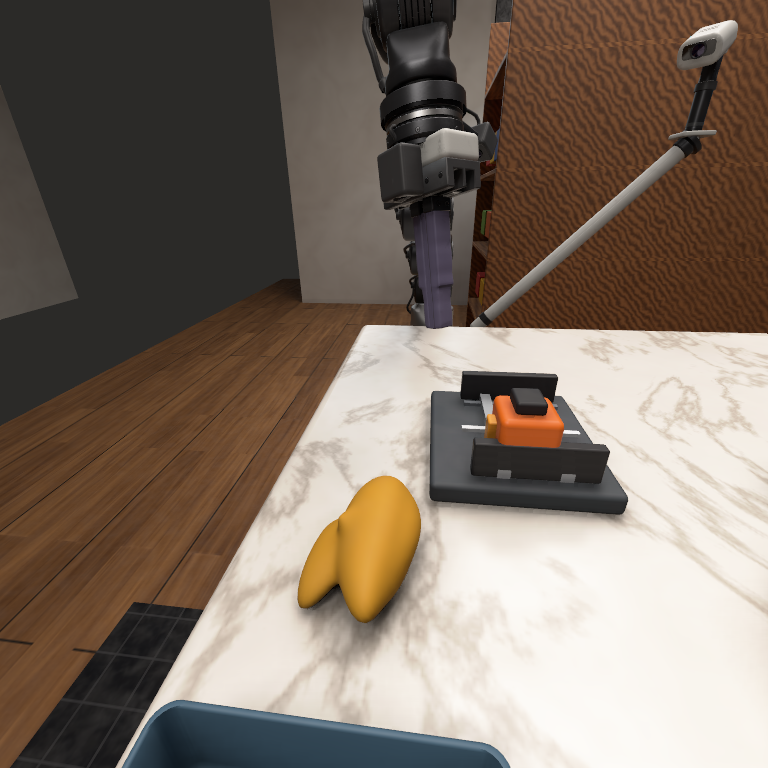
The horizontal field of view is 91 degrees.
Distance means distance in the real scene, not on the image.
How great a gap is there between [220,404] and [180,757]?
2573mm

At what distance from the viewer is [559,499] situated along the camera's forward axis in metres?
0.31

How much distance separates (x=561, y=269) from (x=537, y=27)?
124.5 cm

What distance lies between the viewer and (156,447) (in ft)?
6.87

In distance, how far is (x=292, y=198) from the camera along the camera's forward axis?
14.803ft

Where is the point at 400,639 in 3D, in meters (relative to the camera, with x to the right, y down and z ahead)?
(0.010, 0.153, 0.227)

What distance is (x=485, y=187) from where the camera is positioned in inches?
124.28

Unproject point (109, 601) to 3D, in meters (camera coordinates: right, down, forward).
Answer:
(-0.933, 0.739, 1.284)

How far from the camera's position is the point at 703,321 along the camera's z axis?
2.45 m

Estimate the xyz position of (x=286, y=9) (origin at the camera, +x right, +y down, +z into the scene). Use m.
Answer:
(-0.970, -3.727, 3.760)

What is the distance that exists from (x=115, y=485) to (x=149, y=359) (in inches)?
70.59

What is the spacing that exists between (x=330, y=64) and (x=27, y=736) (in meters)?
5.15

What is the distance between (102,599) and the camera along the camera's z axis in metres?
1.29

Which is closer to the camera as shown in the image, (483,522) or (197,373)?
(483,522)

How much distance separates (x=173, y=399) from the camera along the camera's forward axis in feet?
8.55

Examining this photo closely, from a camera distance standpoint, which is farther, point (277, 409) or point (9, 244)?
point (9, 244)

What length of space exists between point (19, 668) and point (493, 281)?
272.4cm

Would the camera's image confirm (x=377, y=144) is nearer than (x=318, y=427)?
No

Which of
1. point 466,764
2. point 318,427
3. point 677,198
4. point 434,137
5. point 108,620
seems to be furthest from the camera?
point 677,198

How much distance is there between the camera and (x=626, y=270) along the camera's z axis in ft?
7.80

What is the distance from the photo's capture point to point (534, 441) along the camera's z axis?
0.31 meters

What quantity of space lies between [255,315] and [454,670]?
469.3 cm

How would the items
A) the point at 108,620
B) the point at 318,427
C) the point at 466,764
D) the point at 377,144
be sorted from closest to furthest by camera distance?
the point at 466,764 < the point at 318,427 < the point at 108,620 < the point at 377,144
